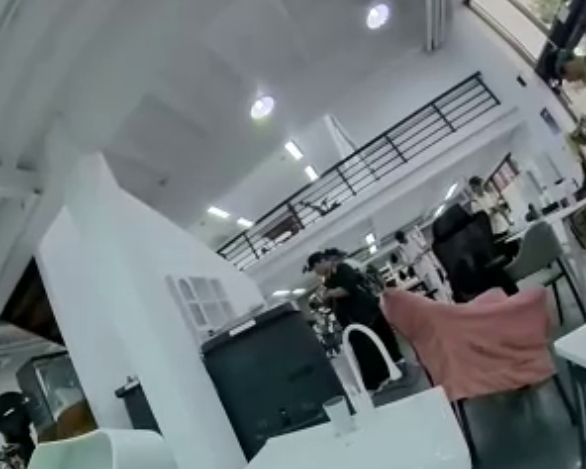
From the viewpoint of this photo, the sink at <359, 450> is eighty centimetres away.
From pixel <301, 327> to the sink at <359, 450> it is sixty-four centimetres.
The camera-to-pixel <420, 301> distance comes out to one hundred thirty-four centimetres.
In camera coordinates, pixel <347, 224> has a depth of six hundred thirty-one centimetres.
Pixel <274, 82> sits five hundred sixty-seven centimetres from the camera.
